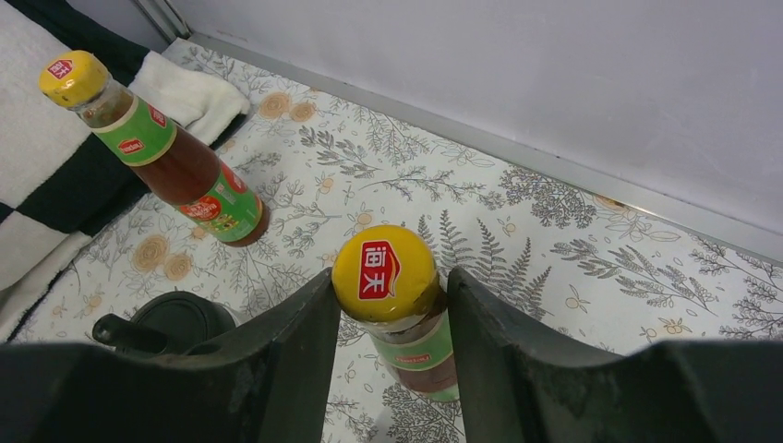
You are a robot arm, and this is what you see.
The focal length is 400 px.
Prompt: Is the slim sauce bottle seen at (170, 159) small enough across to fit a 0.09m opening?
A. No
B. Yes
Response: B

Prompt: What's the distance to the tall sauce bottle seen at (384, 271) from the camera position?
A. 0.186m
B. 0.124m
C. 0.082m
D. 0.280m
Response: B

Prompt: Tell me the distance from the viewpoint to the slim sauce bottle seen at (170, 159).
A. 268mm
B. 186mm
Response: A

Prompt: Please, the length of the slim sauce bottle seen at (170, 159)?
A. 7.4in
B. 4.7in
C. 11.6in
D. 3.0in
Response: A

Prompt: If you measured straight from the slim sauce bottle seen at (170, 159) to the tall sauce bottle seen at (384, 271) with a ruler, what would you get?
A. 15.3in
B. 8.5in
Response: B

